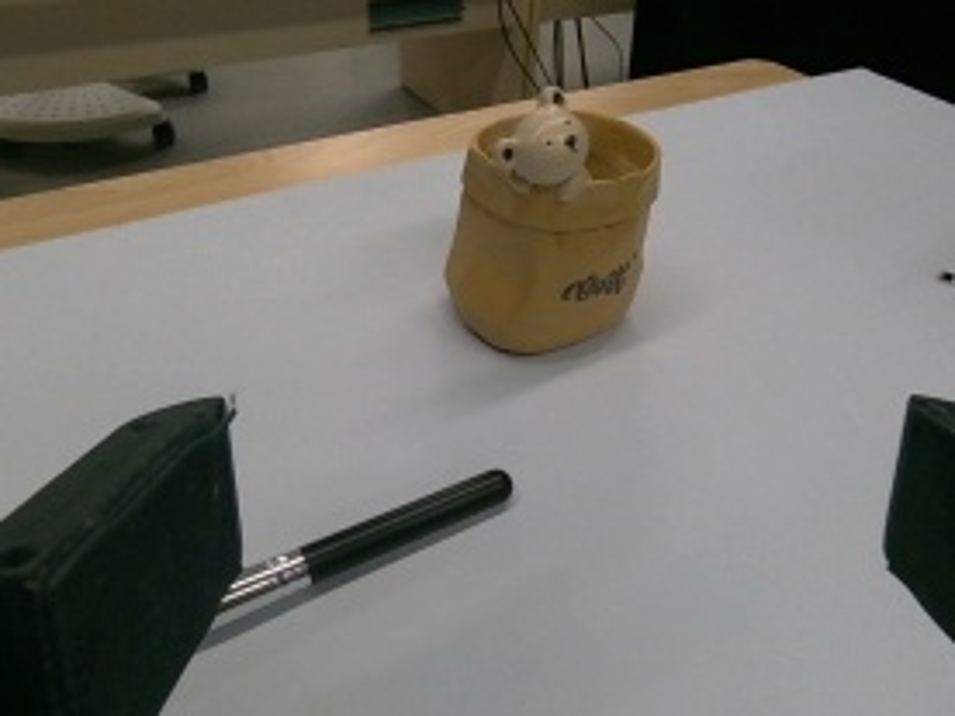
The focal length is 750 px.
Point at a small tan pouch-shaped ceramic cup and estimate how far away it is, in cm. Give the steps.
Pixel: (541, 271)
Opposite edges: (459, 216), (643, 248)
Size in pixels = sqrt((643 - 459)**2 + (248 - 216)**2) = 187 px
Actual size ~ 7.6 cm
Depth = focal length * actual size / size in pixels = 750 * 7.6 / 187 = 30.5 cm
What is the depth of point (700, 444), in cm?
28.4
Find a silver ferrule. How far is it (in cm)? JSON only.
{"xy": [278, 575], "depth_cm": 21.9}
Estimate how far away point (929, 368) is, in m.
0.33
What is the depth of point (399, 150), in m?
0.51
